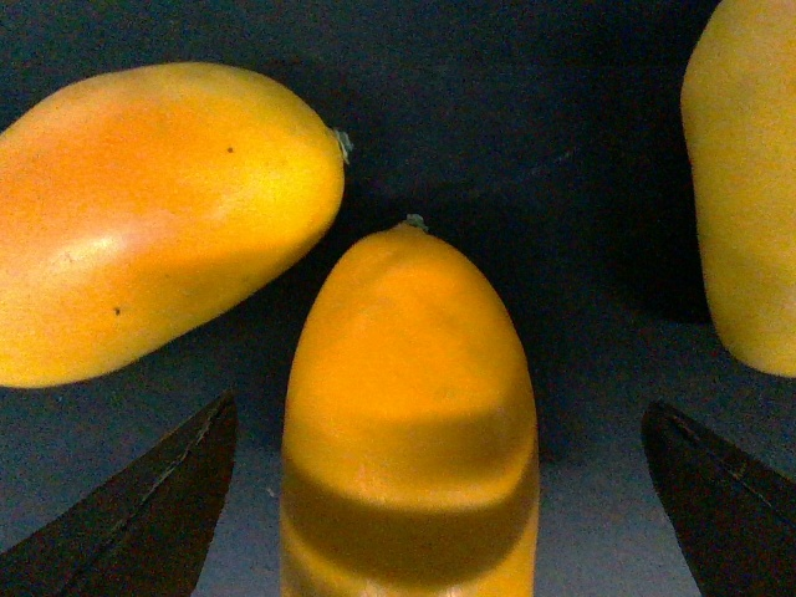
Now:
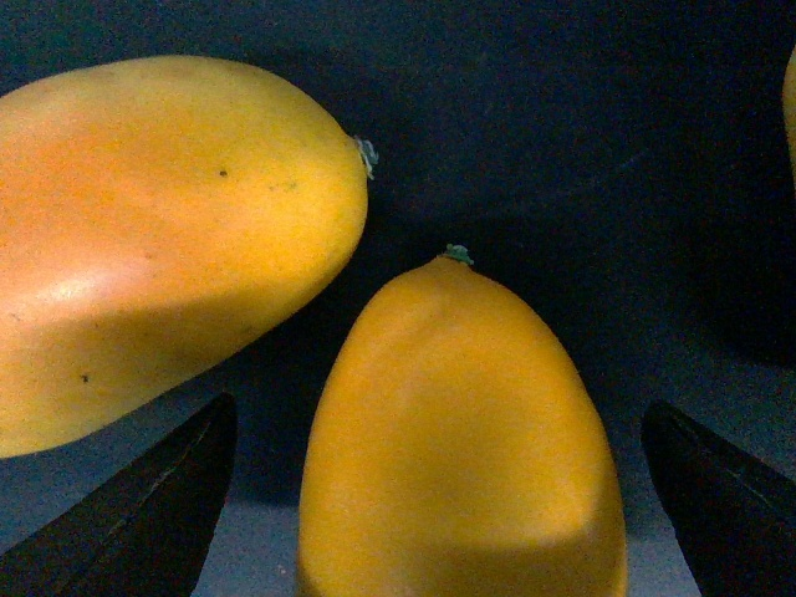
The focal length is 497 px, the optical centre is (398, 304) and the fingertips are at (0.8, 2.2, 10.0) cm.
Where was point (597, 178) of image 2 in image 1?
[537, 169]
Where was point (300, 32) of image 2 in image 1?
[295, 46]
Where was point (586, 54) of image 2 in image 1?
[530, 64]
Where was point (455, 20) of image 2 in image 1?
[424, 36]
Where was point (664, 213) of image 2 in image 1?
[592, 198]
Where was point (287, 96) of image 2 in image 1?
[280, 95]
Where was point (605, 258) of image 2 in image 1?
[542, 234]
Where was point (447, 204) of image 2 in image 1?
[413, 189]
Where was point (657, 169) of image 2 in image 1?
[586, 162]
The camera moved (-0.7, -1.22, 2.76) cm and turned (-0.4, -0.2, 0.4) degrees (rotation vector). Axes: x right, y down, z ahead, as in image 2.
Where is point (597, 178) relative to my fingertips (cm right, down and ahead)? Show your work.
Match in image 1: (537, 169)
Lens distortion: small
Without the rotation = (537, 169) rotated by (0.4, 0.2, -0.4) degrees = (538, 164)
Shift in x = 538 − 597 = -59 px
Pixels from centre = 538 − 398 = 140 px
Depth = (focal length × move right − pixels from centre × move ahead) ÷ shift = (497 × (-0.7) − 140 × 2.76) ÷ (-59) = (-347.9 − 386.4) ÷ (-59) = -734.3 ÷ (-59) = 12.4 cm
Right of the camera = (x − centre x) × depth ÷ focal length = (597 − 398) × 12.4 ÷ 497 = 5.0 cm
Down from the camera = (y − centre y) × depth ÷ focal length = (178 − 304) × 12.4 ÷ 497 = -3.1 cm
Offset = (right, down, depth) − fingertips = (5.0, -3.1, 12.4) − (0.8, 2.2, 10.0) = (4.2, -5.3, 2.4) cm
Is that point where the fingertips would close? no
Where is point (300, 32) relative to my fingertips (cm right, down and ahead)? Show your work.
Match in image 1: (295, 46)
Lens distortion: small
Without the rotation = (295, 46) rotated by (0.4, 0.2, -0.4) degrees = (295, 42)
Shift in y = 42 − 32 = 10 px
Pixels from centre = 42 − 304 = -262 px
Depth = (focal length × move down − pixels from centre × move ahead) ÷ shift = (497 × (-1.22) − (-262) × 2.76) ÷ 10 = (-606.34 − (-723.12)) ÷ 10 = 116.78 ÷ 10 = 11.7 cm
Right of the camera = (x − centre x) × depth ÷ focal length = (300 − 398) × 11.7 ÷ 497 = -2.3 cm
Down from the camera = (y − centre y) × depth ÷ focal length = (32 − 304) × 11.7 ÷ 497 = -6.4 cm
Offset = (right, down, depth) − fingertips = (-2.3, -6.4, 11.7) − (0.8, 2.2, 10.0) = (-3.1, -8.6, 1.7) cm
Is that point where the fingertips would close? no
